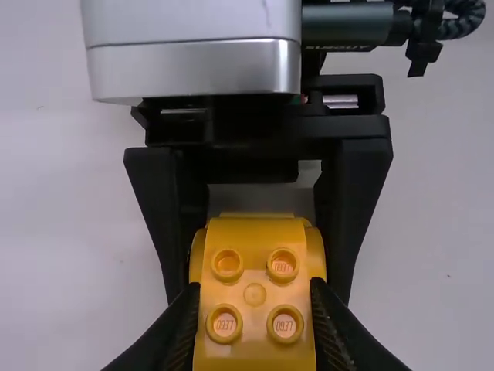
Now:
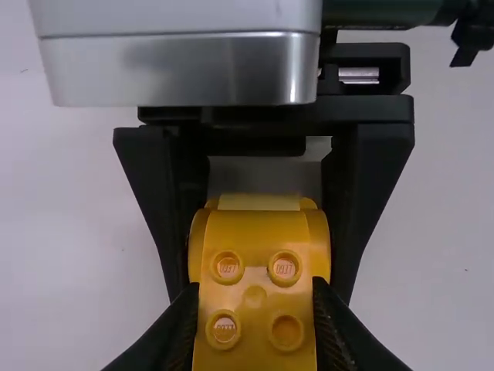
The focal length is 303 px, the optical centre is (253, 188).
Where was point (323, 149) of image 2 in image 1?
[314, 174]
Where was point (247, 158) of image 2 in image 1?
[245, 186]
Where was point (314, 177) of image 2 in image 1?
[307, 202]
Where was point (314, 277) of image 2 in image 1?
on the gripper
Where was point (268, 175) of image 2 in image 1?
[264, 200]
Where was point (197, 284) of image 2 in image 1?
on the gripper
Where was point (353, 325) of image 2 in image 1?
on the gripper
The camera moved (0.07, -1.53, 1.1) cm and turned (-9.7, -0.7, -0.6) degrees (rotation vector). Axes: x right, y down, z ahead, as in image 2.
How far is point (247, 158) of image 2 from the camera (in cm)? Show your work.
Match in image 1: (245, 186)
Lens distortion: small
Without the rotation = (245, 186) rotated by (9.7, 0.7, 0.6) degrees = (249, 134)
Disparity in y = 134 - 158 = -24 px
Pixels from centre = 134 - 188 = -54 px
Depth = (focal length * move down - pixels from centre * move ahead) / disparity = (303 * (-1.53) - (-54) * 1.1) / (-24) = (-463.59 - (-59.4)) / (-24) = -404.19 / (-24) = 16.8 cm
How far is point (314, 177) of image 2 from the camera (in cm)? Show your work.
Match in image 1: (307, 202)
Lens distortion: small
Without the rotation = (307, 202) rotated by (9.7, 0.7, 0.6) degrees = (311, 151)
Disparity in y = 151 - 177 = -26 px
Pixels from centre = 151 - 188 = -37 px
Depth = (focal length * move down - pixels from centre * move ahead) / disparity = (303 * (-1.53) - (-37) * 1.1) / (-26) = (-463.59 - (-40.7)) / (-26) = -422.89 / (-26) = 16.3 cm
